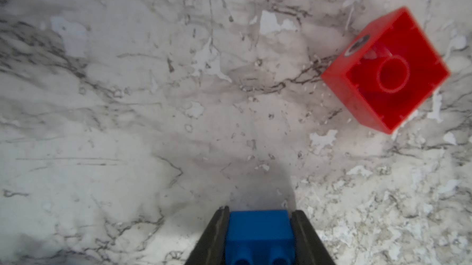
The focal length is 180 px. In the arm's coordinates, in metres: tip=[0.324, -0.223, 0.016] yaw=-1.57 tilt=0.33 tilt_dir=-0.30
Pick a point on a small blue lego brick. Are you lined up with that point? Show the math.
Small blue lego brick: pixel (259, 232)
Spot straight below the gripper: (256, 217)
Gap right in the picture ≈ -0.001 m
Gap up in the picture ≈ 0.003 m
Picture right, in the arm's axes = (cos(yaw), sin(yaw)) = (cos(-1.57), sin(-1.57)) = (0.001, -1.000)
Picture up, in the arm's axes = (-sin(yaw), cos(yaw)) = (1.000, 0.001)
Move = gap right × picture right + gap up × picture up = -0.001 × (0.001, -1.000) + 0.003 × (1.000, 0.001) = (0.003, 0.001) m
Goal = tip + move = (0.324, -0.223) + (0.003, 0.001) = (0.327, -0.222) m
Length of the move = √(0.003² + 0.001²) = 0.003 m
Lined up (within 0.02 m)? 0.003 < 0.02, so yes
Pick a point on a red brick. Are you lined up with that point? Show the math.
Red brick: pixel (385, 70)
Spot straight below the gripper: (256, 217)
Gap right in the picture ≈ 0.051 m
Gap up in the picture ≈ 0.070 m
Picture right, in the arm's axes = (cos(yaw), sin(yaw)) = (cos(-1.57), sin(-1.57)) = (0.001, -1.000)
Picture up, in the arm's axes = (-sin(yaw), cos(yaw)) = (1.000, 0.001)
Move = gap right × picture right + gap up × picture up = 0.051 × (0.001, -1.000) + 0.070 × (1.000, 0.001) = (0.070, -0.051) m
Goal = tip + move = (0.324, -0.223) + (0.070, -0.051) = (0.394, -0.274) m
Length of the move = √(0.070² + (-0.051)²) = 0.087 m
Lined up (within 0.02 m)? 0.087 ≥ 0.02, so no
